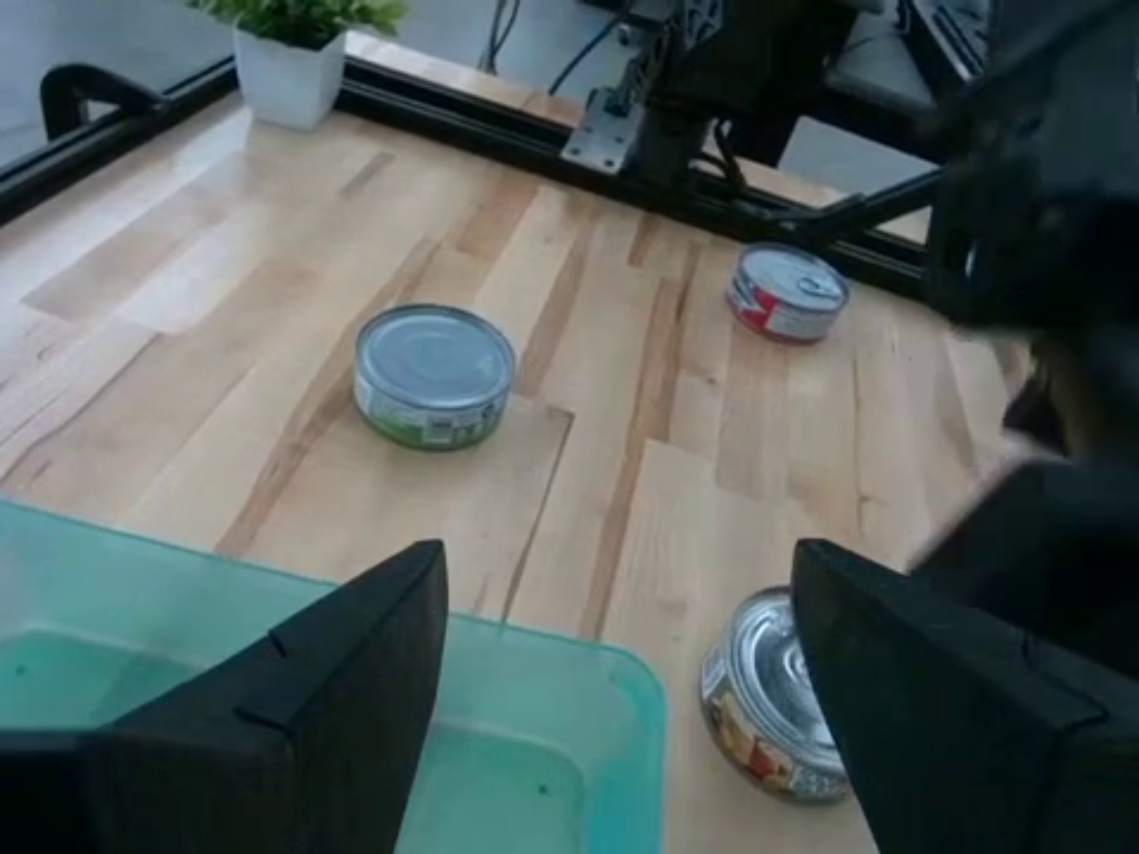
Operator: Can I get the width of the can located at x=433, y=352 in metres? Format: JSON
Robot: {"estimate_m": 0.081}
